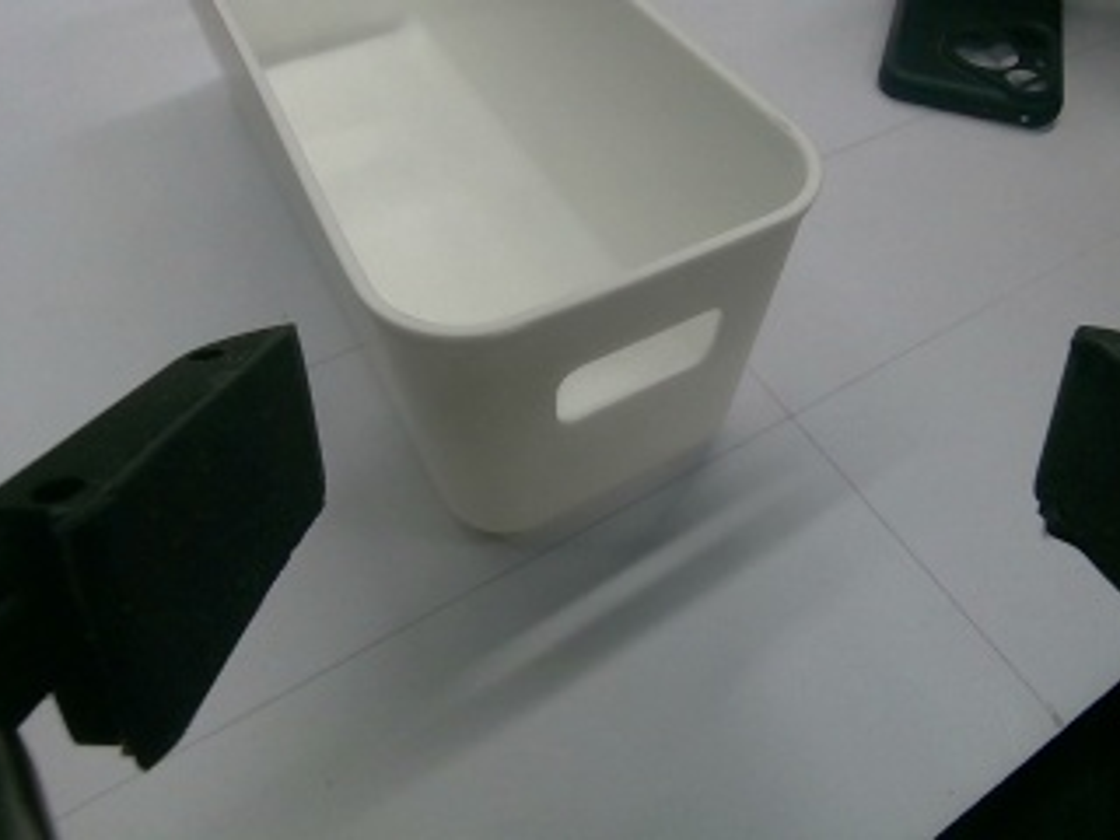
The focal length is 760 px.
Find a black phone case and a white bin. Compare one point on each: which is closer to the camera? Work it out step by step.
Black phone case: at (971, 57), depth ≈ 33.6 cm
White bin: at (554, 183), depth ≈ 28.4 cm
Compare the depths: 28.4 < 33.6
Closer to the camera: white bin
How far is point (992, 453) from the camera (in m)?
0.232
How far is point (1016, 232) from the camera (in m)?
0.288
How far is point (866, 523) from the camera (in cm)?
21.7
